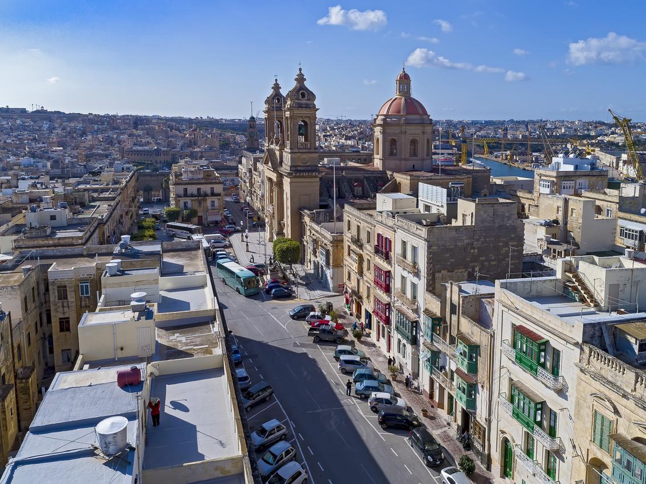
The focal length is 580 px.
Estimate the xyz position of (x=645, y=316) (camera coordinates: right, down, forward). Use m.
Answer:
(9.86, 2.27, 17.66)

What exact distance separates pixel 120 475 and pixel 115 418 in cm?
142

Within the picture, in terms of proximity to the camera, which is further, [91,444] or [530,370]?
[530,370]

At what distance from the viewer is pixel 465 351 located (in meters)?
23.6

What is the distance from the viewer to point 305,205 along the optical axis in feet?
181

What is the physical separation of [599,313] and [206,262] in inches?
751

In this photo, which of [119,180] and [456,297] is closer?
[456,297]

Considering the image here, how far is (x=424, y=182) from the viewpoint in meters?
48.9

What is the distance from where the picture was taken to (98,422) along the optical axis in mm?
13759

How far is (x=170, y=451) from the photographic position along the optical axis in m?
15.0

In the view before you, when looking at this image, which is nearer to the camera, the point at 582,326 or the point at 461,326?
the point at 582,326

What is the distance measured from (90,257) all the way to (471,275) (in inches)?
771

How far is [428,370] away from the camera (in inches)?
1103

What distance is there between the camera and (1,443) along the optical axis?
19802 millimetres

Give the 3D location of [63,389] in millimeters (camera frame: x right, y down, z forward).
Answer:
(-7019, 4015, 15783)

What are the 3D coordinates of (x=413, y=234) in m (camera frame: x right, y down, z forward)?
(4.56, -0.36, 29.27)

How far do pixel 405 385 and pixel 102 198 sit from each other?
37.0 m

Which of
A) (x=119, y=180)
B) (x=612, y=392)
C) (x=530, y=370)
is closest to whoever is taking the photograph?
(x=612, y=392)

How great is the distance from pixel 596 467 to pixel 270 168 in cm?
4977

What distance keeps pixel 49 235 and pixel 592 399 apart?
101 ft

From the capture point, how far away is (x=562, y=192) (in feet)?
164

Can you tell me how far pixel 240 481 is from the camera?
1390 centimetres

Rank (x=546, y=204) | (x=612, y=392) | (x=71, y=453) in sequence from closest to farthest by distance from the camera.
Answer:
(x=71, y=453) < (x=612, y=392) < (x=546, y=204)
